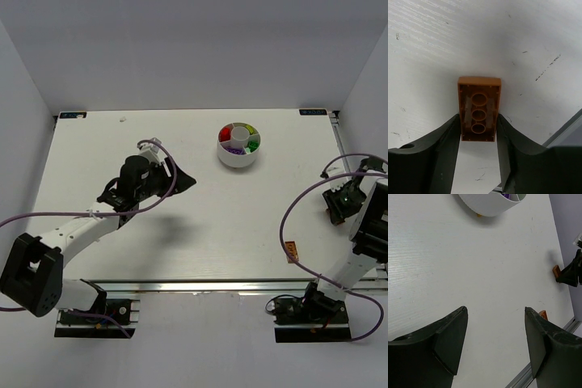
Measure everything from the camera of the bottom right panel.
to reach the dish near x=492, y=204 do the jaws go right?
No
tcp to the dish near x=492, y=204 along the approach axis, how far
0.236 m
